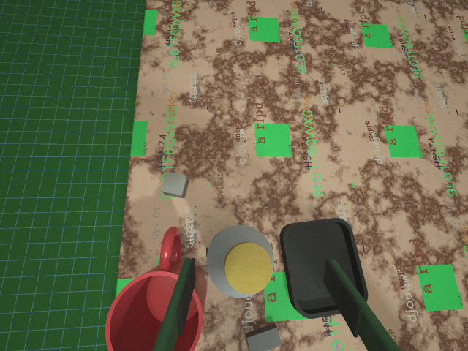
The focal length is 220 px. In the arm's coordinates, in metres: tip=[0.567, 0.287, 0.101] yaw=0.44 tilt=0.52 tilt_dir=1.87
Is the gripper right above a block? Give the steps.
Block: pixel (263, 338)
Going straight down, the gripper lands at: (258, 268)
Offset right in the picture ≈ 0.029 m
Offset up in the picture ≈ -0.090 m
Picture right, in the arm's axes = (cos(yaw), sin(yaw)) = (cos(0.44), sin(0.44)) = (0.905, 0.426)
Picture up, in the arm's axes = (-sin(yaw), cos(yaw)) = (-0.426, 0.905)
Move = offset right × picture right + offset up × picture up = 0.029 × (0.905, 0.426) + (-0.090) × (-0.426, 0.905) = (0.065, -0.069) m
New position = tip + move = (0.567, 0.287) + (0.065, -0.069) = (0.632, 0.218) m
Distance to move = √(0.065² + (-0.069)²) = 0.095 m
Lined up (within 0.02 m)? 0.095 ≥ 0.02, so no
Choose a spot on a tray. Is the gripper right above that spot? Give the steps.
Tray: pixel (312, 261)
Going straight down, the gripper lands at: (258, 268)
Offset right in the picture ≈ 0.096 m
Offset up in the picture ≈ -0.011 m (measured parallel to the ground, though from here the point appears above the landing spot)
Picture right, in the arm's axes = (cos(yaw), sin(yaw)) = (cos(0.44), sin(0.44)) = (0.905, 0.426)
Picture up, in the arm's axes = (-sin(yaw), cos(yaw)) = (-0.426, 0.905)
Move = offset right × picture right + offset up × picture up = 0.096 × (0.905, 0.426) + (-0.011) × (-0.426, 0.905) = (0.092, 0.031) m
New position = tip + move = (0.567, 0.287) + (0.092, 0.031) = (0.659, 0.318) m
Distance to move = √(0.092² + 0.031²) = 0.097 m
Lined up (within 0.02 m)? 0.097 ≥ 0.02, so no
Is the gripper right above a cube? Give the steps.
Cube: pixel (175, 185)
Going straight down, the gripper lands at: (258, 268)
Offset right in the picture ≈ -0.078 m
Offset up in the picture ≈ 0.078 m
Picture right, in the arm's axes = (cos(yaw), sin(yaw)) = (cos(0.44), sin(0.44)) = (0.905, 0.426)
Picture up, in the arm's axes = (-sin(yaw), cos(yaw)) = (-0.426, 0.905)
Move = offset right × picture right + offset up × picture up = -0.078 × (0.905, 0.426) + 0.078 × (-0.426, 0.905) = (-0.104, 0.037) m
New position = tip + move = (0.567, 0.287) + (-0.104, 0.037) = (0.463, 0.324) m
Distance to move = √((-0.104)² + 0.037²) = 0.110 m
Lined up (within 0.02 m)? 0.110 ≥ 0.02, so no
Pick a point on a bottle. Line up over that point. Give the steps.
Bottle: pixel (240, 261)
Going straight down, the gripper lands at: (258, 268)
Offset right in the picture ≈ -0.013 m
Offset up in the picture ≈ 0.004 m
Picture right, in the arm's axes = (cos(yaw), sin(yaw)) = (cos(0.44), sin(0.44)) = (0.905, 0.426)
Picture up, in the arm's axes = (-sin(yaw), cos(yaw)) = (-0.426, 0.905)
Move = offset right × picture right + offset up × picture up = -0.013 × (0.905, 0.426) + 0.004 × (-0.426, 0.905) = (-0.013, -0.002) m
New position = tip + move = (0.567, 0.287) + (-0.013, -0.002) = (0.554, 0.285) m
Distance to move = √((-0.013)² + (-0.002)²) = 0.013 m
Lined up to begin with (within 0.02 m)? 0.013 < 0.02, so yes
